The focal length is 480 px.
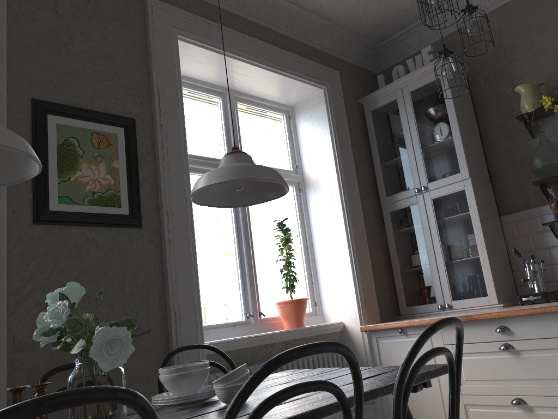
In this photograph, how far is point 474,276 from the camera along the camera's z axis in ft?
11.2

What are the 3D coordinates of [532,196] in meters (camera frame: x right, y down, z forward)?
(1.71, -0.10, 3.56)

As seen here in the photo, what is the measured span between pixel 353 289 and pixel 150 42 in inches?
86.0

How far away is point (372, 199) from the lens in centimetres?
407

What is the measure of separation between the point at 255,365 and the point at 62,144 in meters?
1.69

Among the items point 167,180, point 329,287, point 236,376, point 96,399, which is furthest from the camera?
point 329,287

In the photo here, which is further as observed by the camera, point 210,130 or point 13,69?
point 210,130

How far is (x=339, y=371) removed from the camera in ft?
6.81

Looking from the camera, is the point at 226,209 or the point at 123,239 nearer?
the point at 123,239

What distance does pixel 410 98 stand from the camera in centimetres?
389

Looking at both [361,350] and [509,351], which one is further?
[361,350]

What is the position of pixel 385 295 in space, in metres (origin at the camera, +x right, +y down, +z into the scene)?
(0.69, 0.69, 3.86)

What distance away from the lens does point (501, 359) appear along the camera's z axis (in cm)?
281

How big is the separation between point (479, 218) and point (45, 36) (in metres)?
2.89

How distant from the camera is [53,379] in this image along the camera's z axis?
2.08 meters

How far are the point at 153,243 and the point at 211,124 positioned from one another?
19.5 ft

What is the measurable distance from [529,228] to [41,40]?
332cm

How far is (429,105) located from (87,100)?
2475mm

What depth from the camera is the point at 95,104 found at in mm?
2538

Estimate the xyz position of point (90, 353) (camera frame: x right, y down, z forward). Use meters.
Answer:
(-0.47, 0.32, 1.08)

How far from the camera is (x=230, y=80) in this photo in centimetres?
362

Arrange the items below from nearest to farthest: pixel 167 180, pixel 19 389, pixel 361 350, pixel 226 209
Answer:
pixel 19 389 → pixel 167 180 → pixel 361 350 → pixel 226 209

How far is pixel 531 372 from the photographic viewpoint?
8.81 ft
